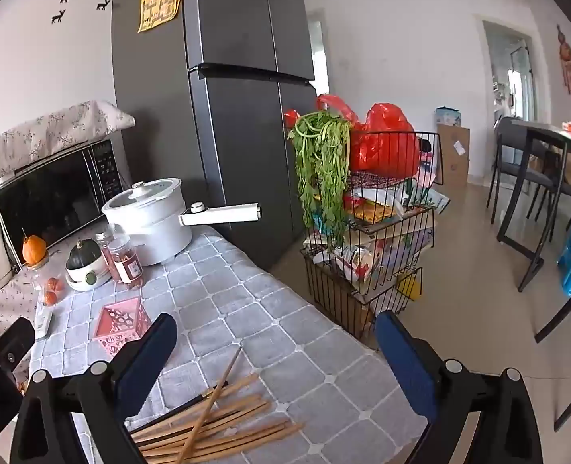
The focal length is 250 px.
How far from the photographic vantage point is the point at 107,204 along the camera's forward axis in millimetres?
545

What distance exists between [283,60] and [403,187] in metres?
0.809

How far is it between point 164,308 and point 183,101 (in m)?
0.613

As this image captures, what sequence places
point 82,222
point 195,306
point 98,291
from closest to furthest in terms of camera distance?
point 195,306 → point 98,291 → point 82,222

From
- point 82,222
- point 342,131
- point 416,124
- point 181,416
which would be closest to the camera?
point 181,416

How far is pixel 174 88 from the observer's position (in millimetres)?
647

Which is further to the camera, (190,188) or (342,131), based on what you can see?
(190,188)

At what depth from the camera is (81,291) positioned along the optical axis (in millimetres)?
482

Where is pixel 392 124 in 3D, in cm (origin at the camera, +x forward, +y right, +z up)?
(41.7, 20.9, 21.2)

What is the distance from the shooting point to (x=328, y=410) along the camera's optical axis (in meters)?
0.238

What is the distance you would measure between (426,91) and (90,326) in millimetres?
2927

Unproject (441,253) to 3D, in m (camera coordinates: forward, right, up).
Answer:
(1.051, 0.774, -0.097)

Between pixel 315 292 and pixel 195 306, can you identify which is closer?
pixel 195 306

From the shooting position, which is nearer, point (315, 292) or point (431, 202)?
point (431, 202)

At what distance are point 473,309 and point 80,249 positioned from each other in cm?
130.2

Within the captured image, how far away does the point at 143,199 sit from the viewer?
50.7cm

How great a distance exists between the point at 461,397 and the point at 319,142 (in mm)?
421

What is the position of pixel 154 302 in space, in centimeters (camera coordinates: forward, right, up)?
(45.8, -27.7, -14.6)

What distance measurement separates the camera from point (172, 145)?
76.1 cm

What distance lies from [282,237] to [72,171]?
0.886m

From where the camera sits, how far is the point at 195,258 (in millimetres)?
597

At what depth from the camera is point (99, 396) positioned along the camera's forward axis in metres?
0.044

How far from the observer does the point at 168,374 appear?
11.80 inches
